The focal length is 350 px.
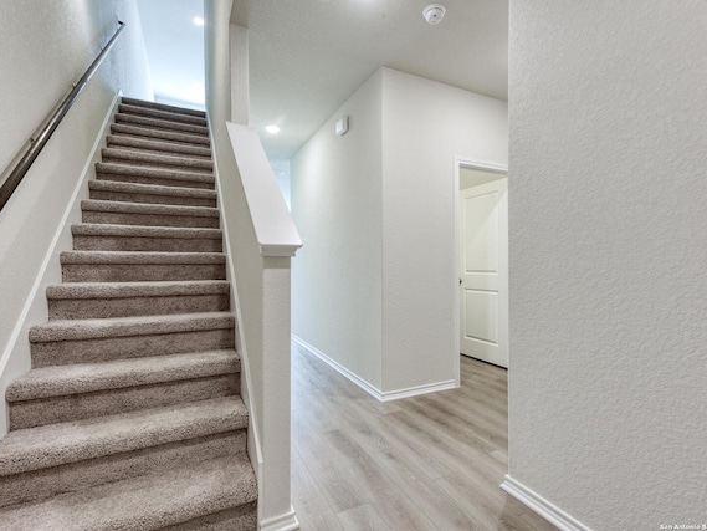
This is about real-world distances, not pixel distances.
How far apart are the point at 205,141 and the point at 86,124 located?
1.15 metres

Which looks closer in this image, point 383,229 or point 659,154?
point 659,154

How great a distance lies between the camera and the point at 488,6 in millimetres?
2073

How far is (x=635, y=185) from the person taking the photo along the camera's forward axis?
1092 millimetres

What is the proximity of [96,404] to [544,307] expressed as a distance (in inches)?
76.1

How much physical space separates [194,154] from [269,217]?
94.5 inches

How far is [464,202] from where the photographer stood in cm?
424

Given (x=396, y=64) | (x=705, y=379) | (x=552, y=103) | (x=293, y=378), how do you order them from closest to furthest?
(x=705, y=379)
(x=552, y=103)
(x=396, y=64)
(x=293, y=378)

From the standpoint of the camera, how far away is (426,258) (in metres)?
2.89

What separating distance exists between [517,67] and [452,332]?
6.77 ft

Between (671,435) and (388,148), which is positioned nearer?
(671,435)

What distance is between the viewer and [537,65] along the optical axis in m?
1.42

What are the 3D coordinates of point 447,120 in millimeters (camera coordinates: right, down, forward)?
(818, -1248, 2973)

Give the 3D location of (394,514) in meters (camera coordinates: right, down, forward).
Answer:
(0.18, 1.06, 1.48)

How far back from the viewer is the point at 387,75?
9.06 ft

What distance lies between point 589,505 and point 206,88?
4.71 meters

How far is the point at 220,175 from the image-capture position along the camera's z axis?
277 centimetres

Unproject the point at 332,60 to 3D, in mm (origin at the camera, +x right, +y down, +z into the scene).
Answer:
(-154, -1563, 2682)

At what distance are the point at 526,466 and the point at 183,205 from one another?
9.02ft

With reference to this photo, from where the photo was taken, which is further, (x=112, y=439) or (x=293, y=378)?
(x=293, y=378)

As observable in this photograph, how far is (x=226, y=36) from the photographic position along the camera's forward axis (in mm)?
2318

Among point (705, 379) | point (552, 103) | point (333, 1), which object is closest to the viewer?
point (705, 379)

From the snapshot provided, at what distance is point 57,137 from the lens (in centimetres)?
203
